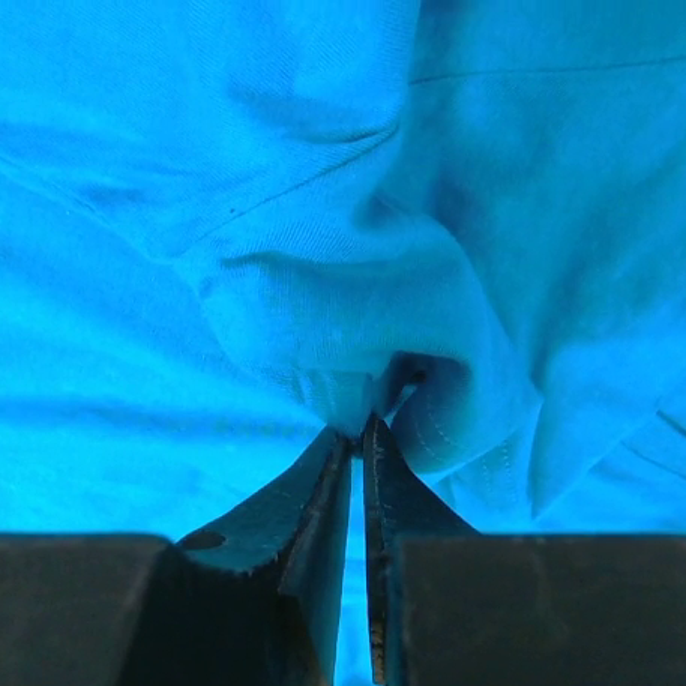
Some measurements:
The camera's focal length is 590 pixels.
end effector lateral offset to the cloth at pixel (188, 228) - 0.041 m left
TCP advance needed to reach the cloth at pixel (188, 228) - 0.033 m
